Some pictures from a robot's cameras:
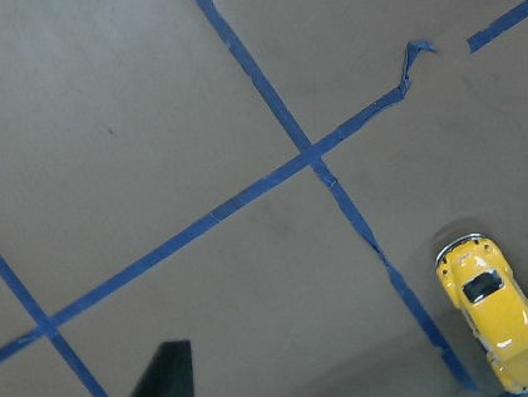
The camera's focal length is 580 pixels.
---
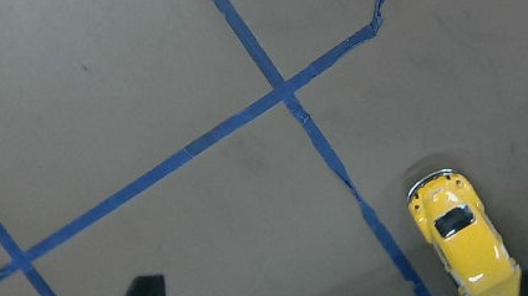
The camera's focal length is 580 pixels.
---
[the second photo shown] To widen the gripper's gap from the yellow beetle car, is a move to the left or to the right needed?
left
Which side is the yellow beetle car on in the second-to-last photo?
right
